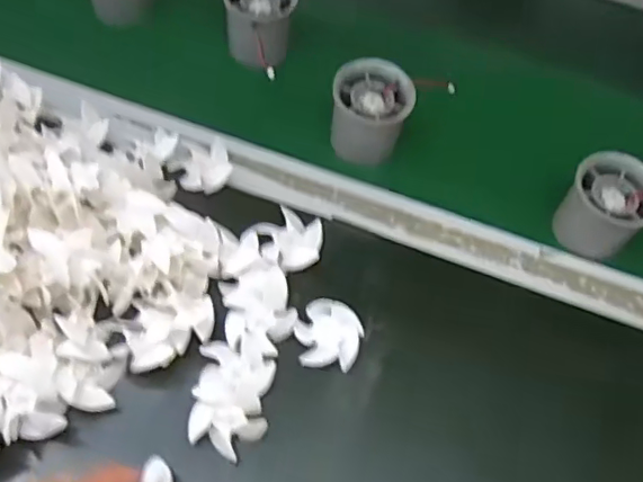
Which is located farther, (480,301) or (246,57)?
(246,57)

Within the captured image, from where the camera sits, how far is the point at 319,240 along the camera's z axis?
1.401 ft

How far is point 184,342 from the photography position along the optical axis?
1.248 ft

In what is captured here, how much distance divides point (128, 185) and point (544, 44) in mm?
530

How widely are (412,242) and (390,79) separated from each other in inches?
4.61

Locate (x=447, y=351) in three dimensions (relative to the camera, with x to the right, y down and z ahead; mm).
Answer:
(85, 75, 438)

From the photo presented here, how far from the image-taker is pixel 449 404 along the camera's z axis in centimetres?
43.3

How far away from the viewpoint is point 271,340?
39.4 centimetres

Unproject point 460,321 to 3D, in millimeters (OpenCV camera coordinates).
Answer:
(94, 55, 441)

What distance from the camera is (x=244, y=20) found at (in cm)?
48.3

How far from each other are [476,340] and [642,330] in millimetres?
103

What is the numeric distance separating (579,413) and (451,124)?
0.43 meters

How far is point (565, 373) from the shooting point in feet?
1.40

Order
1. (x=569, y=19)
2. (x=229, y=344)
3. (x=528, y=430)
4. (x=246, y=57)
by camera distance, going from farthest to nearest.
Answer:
(x=569, y=19), (x=246, y=57), (x=528, y=430), (x=229, y=344)

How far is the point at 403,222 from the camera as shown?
451 mm

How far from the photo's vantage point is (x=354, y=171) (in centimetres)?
77.0

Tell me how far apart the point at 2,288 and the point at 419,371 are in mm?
258

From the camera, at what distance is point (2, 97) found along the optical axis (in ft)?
1.46

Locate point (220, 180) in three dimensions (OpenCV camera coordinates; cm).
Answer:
(-7.0, -4.1, 44.8)

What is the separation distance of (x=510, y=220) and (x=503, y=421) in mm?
380

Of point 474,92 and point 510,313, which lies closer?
point 510,313

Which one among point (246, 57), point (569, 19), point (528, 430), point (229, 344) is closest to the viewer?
point (229, 344)

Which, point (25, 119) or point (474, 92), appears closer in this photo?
point (25, 119)
